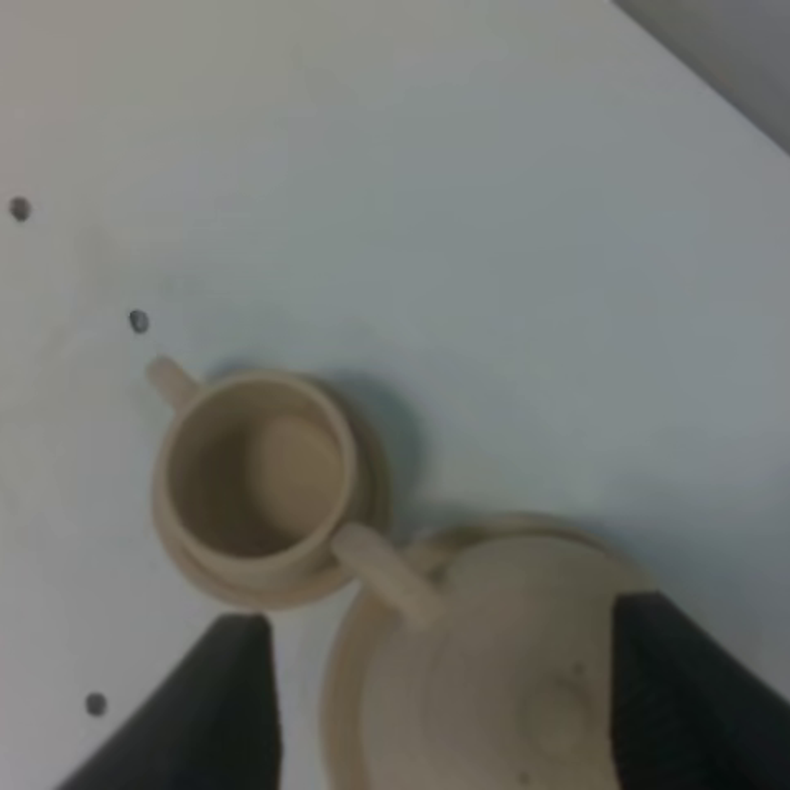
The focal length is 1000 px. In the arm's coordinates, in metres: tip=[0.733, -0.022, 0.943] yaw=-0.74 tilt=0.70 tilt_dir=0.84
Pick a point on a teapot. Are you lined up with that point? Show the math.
Teapot: pixel (509, 682)
Where the gripper would land if lowered vertically: (391, 681)
Offset right in the picture ≈ 0.026 m
Offset up in the picture ≈ 0.000 m
Picture right, in the arm's axes = (cos(yaw), sin(yaw)) = (cos(-0.74), sin(-0.74)) = (0.738, -0.674)
Picture up, in the arm's axes = (-sin(yaw), cos(yaw)) = (0.674, 0.738)
Move = offset right * picture right + offset up * picture up = 0.026 * (0.738, -0.674) + 0.000 * (0.674, 0.738) = (0.019, -0.018) m
New position = tip + move = (0.733, -0.022) + (0.019, -0.018) = (0.752, -0.040) m
Length of the move = sqrt(0.019^2 + (-0.018)^2) = 0.026 m
Lined up (within 0.02 m)? 0.026 >= 0.02, so no
